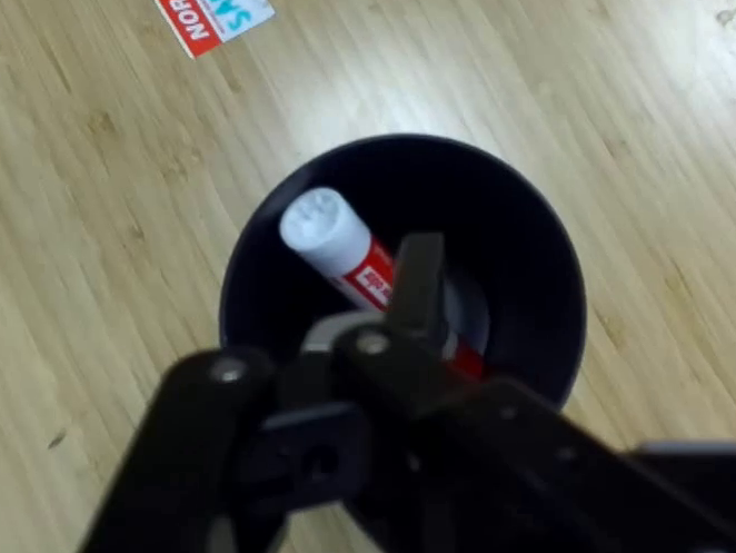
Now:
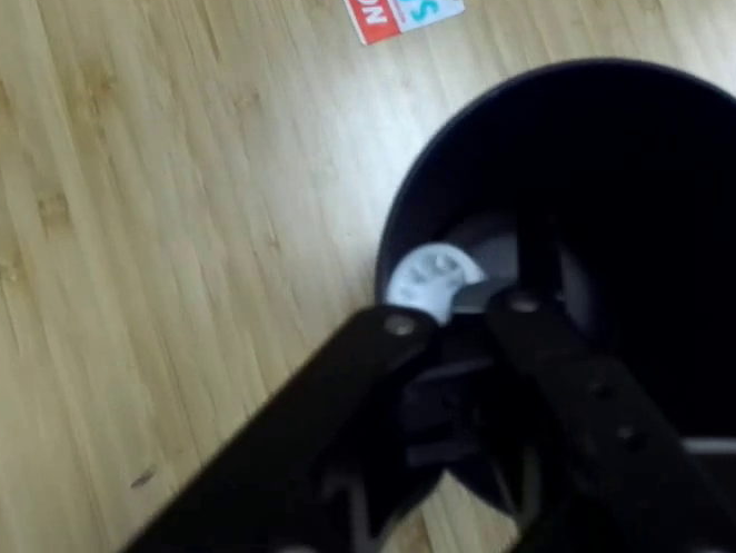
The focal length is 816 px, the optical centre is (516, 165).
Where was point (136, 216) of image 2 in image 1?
[19, 231]
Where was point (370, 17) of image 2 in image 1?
[194, 34]
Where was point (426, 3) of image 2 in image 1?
[240, 14]
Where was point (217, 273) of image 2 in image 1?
[94, 266]
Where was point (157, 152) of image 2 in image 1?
[29, 177]
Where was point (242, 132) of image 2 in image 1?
[98, 148]
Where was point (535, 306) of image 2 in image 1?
on the gripper
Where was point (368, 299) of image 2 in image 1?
[225, 267]
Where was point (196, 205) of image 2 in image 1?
[68, 214]
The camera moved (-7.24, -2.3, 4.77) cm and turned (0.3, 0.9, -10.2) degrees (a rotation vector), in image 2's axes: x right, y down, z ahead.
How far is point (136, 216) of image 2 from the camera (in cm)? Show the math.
In image 1: (19, 231)
Lens distortion: small
Corrected for the turn = (19, 231) rotated by (-0.3, -0.9, 10.2) degrees = (-3, 145)
Parallax in x = -3 − 136 = -139 px
Pixels from centre = -3 − 516 = -519 px
Depth = (focal length × move right − pixels from centre × move ahead) / parallax = (816 × (-7.24) − (-519) × 4.77) / (-139) = (-5907.84 − (-2475.63)) / (-139) = -3432.21 / (-139) = 24.7 cm
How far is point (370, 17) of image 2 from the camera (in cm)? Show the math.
In image 1: (194, 34)
Lens distortion: small
Corrected for the turn = (194, 34) rotated by (-0.3, -0.9, 10.2) degrees = (208, -19)
Parallax in x = 208 − 370 = -162 px
Pixels from centre = 208 − 516 = -308 px
Depth = (focal length × move right − pixels from centre × move ahead) / parallax = (816 × (-7.24) − (-308) × 4.77) / (-162) = (-5907.84 − (-1469.16)) / (-162) = -4438.68 / (-162) = 27.4 cm
